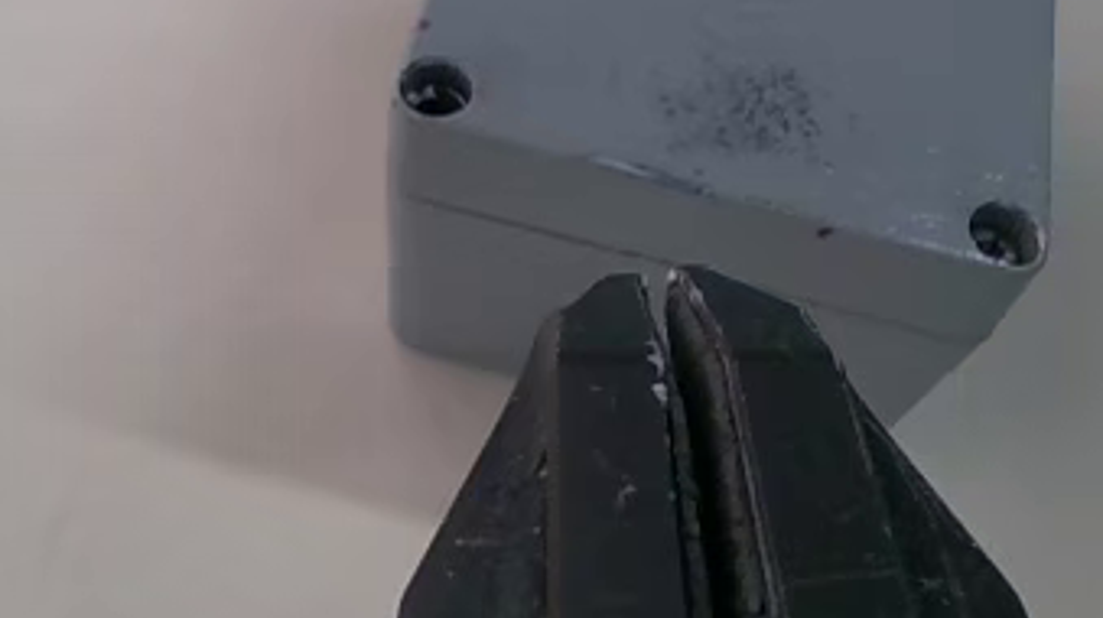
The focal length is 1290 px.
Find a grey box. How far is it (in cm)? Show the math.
Position in the image: (740, 21)
Edge pixels: (428, 12), (1048, 90)
Apparent size = √((1048 - 428)² + (90 - 12)²) = 625 px
Physical size ≈ 6.4 cm
Distance from the camera = focal length · physical size / apparent size = 1290 · 6.4 / 625 = 13.2 cm
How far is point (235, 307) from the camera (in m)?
0.159
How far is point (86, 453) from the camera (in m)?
0.148
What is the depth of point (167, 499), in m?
0.146
